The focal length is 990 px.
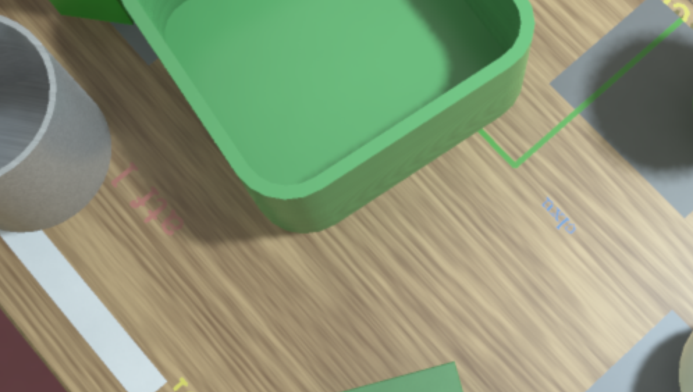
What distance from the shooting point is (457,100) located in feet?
1.583

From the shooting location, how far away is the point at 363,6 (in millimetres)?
573

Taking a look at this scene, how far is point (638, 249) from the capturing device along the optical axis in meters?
0.522

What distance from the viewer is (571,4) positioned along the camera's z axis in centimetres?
56.5

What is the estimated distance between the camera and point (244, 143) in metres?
0.555

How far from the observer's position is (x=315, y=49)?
0.568 meters

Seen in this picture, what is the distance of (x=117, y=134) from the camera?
0.567 m

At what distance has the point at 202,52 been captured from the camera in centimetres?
57.3

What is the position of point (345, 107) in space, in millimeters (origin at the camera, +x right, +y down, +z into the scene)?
(0, -49, 556)

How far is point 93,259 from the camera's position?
0.547 m

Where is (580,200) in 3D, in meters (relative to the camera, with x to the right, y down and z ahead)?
(0.128, 0.003, 0.533)

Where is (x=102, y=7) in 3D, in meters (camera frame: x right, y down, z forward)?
(-0.136, -0.105, 0.569)

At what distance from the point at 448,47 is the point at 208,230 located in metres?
0.169
